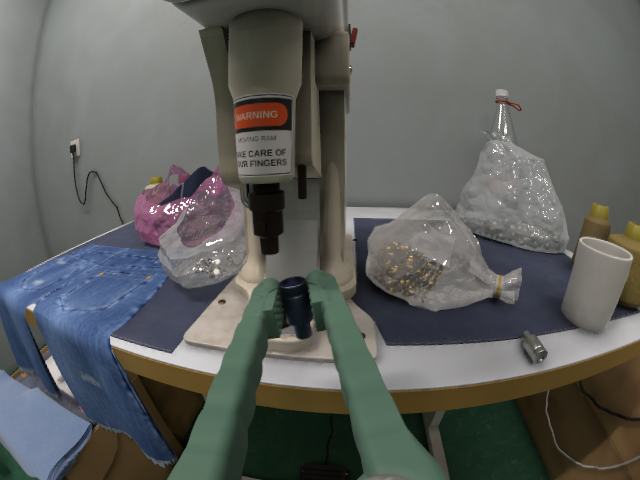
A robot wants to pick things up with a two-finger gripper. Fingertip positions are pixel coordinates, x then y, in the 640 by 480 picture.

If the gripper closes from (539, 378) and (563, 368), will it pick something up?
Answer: No

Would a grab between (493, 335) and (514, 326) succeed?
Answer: No

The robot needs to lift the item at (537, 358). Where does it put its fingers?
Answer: [[513, 330], [544, 371]]

